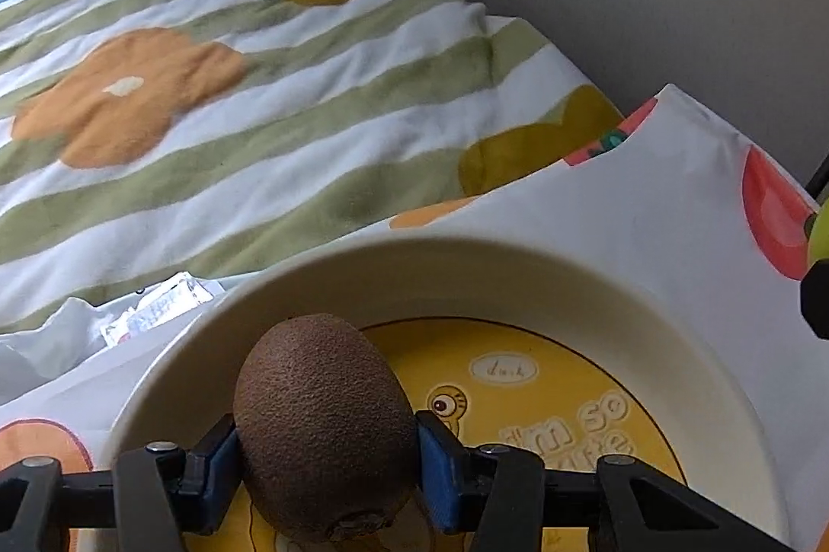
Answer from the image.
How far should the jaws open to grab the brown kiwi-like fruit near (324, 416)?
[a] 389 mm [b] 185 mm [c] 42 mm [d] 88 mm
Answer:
[c] 42 mm
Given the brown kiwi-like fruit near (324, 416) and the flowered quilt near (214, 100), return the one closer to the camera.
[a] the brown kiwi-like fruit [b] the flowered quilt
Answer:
[a] the brown kiwi-like fruit
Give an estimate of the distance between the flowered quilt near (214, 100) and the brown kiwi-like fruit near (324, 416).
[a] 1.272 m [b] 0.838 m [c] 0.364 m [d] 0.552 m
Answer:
[d] 0.552 m
